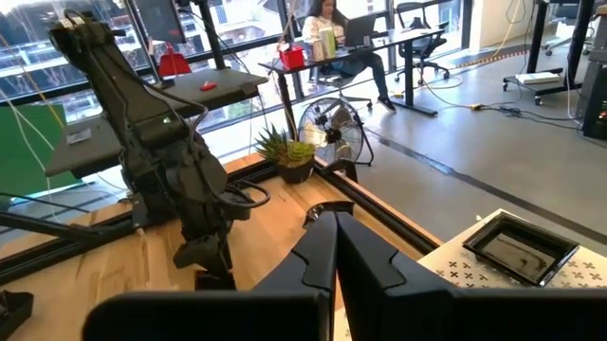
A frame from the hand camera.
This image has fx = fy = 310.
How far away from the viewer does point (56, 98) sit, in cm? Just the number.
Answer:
286.3
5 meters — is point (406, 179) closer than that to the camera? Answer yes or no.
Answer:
Yes
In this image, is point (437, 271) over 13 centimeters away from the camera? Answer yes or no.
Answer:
Yes
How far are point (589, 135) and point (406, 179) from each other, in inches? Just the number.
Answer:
57.2
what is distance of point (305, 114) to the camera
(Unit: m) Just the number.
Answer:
2.335
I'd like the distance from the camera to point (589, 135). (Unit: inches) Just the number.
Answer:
90.6
